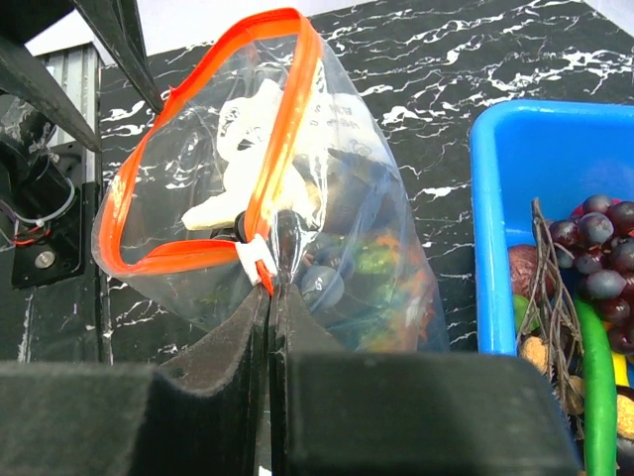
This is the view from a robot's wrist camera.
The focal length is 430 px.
How far is point (408, 144) from me, looking through this camera (cm)? Return JSON.
=> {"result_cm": 48.9}
depth from camera for point (358, 265)
[cm] Return JSON.
=> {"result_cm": 18.9}
farther from camera: point (401, 86) or point (363, 153)? Return JSON.
=> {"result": "point (401, 86)"}
Depth estimate for point (128, 178), please. [cm] Return JSON.
=> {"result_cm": 23.5}
Find how much deeper point (88, 39) is than point (119, 355) in this image. [cm] Return JSON.
=> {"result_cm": 26.4}
Please compute the straight-line distance between point (88, 39) and point (401, 86). [cm] Return JSON.
=> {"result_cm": 47.0}
Please determine how far apart point (408, 144) and point (358, 265) are. [cm] Return JSON.
=> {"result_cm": 33.4}
